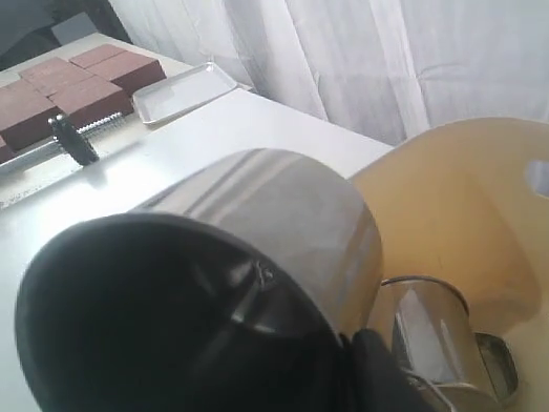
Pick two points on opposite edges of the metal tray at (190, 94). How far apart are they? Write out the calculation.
True size ~ 19.1 cm
Opposite edges: (137, 113), (226, 73)
Size in the image = sqrt((226 - 137)**2 + (113 - 73)**2) = 98 px
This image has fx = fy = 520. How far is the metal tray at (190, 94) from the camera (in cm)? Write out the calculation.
Depth = focal length * true size / size in the image = 520 * 19.1 / 98 = 101.3 cm
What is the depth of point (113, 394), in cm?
14.3
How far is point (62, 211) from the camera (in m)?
0.73
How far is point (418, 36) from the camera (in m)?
0.56
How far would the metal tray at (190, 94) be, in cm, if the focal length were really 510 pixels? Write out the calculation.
Depth = focal length * true size / size in the image = 510 * 19.1 / 98 = 99.4 cm
